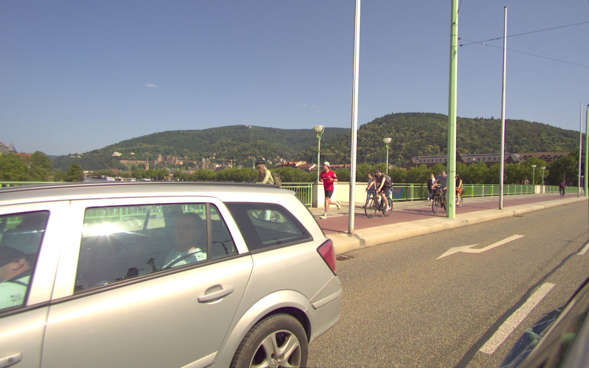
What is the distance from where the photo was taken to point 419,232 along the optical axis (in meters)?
8.68

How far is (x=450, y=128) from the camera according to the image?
11.6 meters

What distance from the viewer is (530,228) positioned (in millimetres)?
10145

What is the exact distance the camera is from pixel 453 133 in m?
11.4

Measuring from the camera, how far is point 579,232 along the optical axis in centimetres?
938

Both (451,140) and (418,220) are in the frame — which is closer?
(418,220)

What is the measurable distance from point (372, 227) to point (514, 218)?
27.8 feet

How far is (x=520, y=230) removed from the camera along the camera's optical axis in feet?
31.8

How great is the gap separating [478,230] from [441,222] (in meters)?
1.06

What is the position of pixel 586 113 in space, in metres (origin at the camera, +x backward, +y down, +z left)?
(-32.41, -6.89, -31.45)

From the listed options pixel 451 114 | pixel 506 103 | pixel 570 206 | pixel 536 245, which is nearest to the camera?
pixel 536 245

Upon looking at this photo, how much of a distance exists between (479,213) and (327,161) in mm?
7246

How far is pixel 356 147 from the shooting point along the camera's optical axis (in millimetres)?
7652

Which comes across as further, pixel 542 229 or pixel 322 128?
pixel 322 128

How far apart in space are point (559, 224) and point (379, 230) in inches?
313

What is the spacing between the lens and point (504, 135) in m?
15.3

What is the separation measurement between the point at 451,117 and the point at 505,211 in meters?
5.65

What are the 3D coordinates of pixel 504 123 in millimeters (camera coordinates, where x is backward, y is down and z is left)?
(-15297, -2778, -10734)

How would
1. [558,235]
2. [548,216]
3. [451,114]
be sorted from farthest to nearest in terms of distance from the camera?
[548,216], [451,114], [558,235]

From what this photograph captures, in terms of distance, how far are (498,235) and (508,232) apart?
2.97ft

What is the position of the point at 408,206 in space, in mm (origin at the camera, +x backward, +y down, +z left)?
(-14711, 1229, -5716)

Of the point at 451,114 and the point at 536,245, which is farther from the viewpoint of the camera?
the point at 451,114

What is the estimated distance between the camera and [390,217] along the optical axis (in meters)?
10.6
